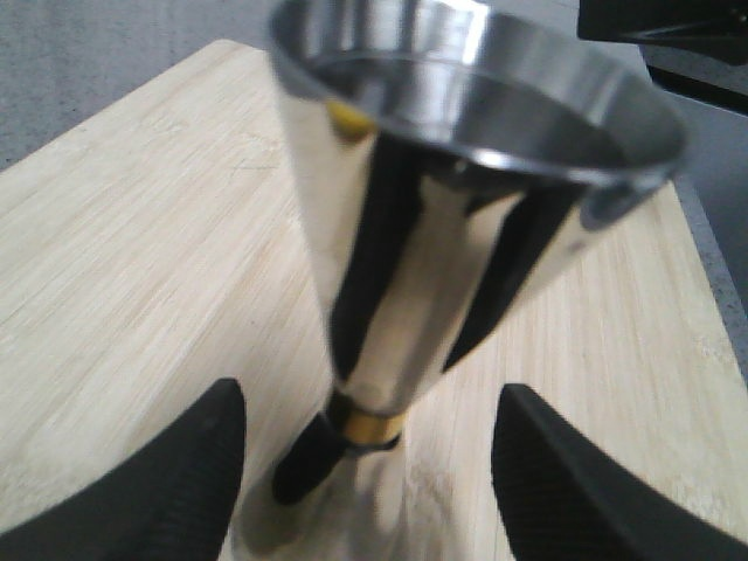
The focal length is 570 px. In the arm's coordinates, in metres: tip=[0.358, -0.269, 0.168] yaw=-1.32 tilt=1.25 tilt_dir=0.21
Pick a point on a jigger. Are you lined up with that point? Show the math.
Jigger: at (418, 151)
Spot straight below the gripper: (361, 457)
Error right in the image ~ -0.009 m (measured in the arm's xy plane; from this camera angle, the point appears right of the landing spot)
Error up in the image ~ -0.027 m (measured in the arm's xy plane; from this camera angle, the point appears above the landing spot)
Image right, in the arm's axes = (cos(yaw), sin(yaw)) = (cos(-1.32), sin(-1.32)) = (0.248, -0.969)
Image up, in the arm's axes = (-sin(yaw), cos(yaw)) = (0.969, 0.248)
Move = error right * image right + error up * image up = -0.009 * (0.248, -0.969) + (-0.027) * (0.969, 0.248) = (-0.028, 0.002) m
Target = tip + move = (0.358, -0.269) + (-0.028, 0.002) = (0.330, -0.267) m
Distance to move = sqrt((-0.028)**2 + 0.002**2) = 0.028 m
Lined up (within 0.02 m)? 0.028 >= 0.02, so no
